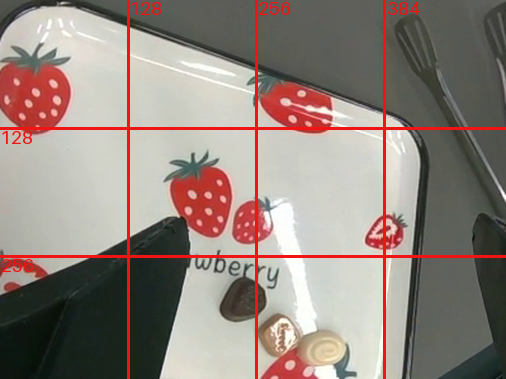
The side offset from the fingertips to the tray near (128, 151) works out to 0.145 m left.
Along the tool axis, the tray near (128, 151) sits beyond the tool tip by 0.154 m.
